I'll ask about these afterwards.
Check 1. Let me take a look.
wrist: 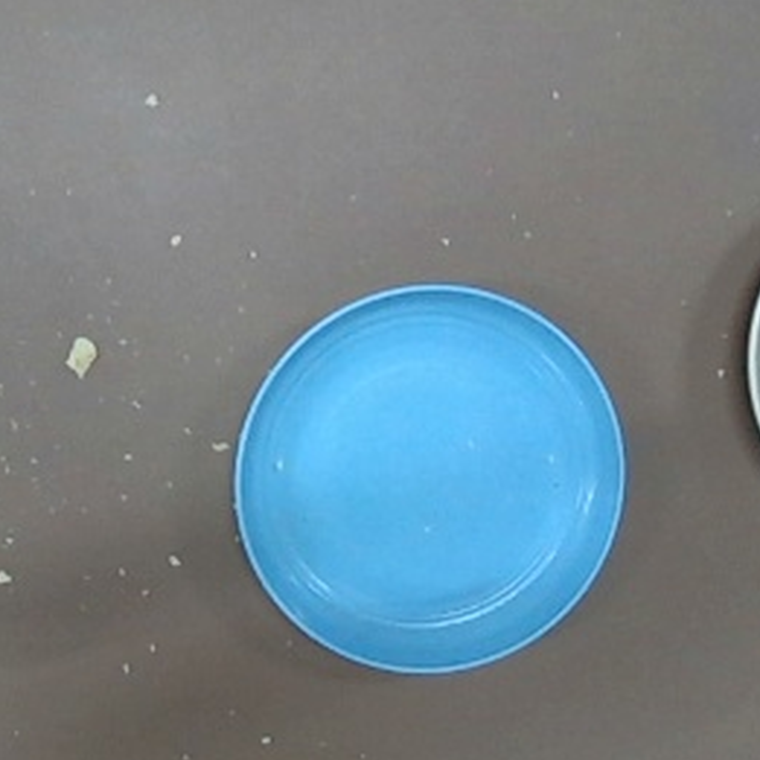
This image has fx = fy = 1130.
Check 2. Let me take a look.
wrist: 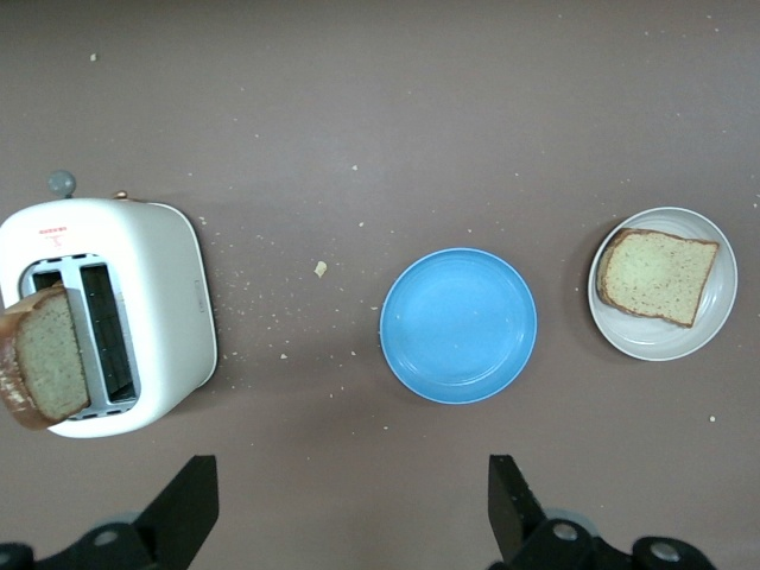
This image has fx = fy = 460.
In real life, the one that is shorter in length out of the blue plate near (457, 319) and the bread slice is the bread slice.
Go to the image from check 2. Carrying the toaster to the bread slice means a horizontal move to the right in the frame.
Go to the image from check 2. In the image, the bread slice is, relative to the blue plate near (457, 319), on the right.
